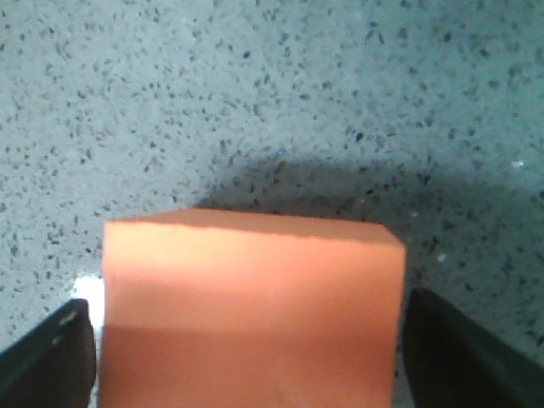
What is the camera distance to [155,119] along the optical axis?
163 mm

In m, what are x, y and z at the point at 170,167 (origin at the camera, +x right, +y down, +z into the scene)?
(-0.032, -0.012, 0.163)

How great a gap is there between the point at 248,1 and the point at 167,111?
0.042m

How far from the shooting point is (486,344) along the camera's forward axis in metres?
0.091

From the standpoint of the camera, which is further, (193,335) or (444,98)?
(444,98)

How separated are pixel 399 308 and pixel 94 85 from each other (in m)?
0.121

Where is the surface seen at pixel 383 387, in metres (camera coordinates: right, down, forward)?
(0.020, 0.033, 0.097)

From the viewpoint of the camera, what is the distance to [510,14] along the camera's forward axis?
151mm

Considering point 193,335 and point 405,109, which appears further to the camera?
point 405,109

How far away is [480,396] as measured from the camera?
8.5 cm

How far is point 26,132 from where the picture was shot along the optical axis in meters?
0.169

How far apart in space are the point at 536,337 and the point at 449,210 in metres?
0.042

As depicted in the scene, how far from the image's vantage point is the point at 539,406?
0.239 feet

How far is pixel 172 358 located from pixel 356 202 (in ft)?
0.254

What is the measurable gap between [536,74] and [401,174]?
0.046 metres

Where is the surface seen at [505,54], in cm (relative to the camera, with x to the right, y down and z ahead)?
(6.6, -4.3, 15.1)

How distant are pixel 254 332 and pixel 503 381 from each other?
0.042m

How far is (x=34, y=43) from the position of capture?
0.549 feet

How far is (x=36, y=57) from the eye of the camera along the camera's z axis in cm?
16.8

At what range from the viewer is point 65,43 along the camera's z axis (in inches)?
6.55
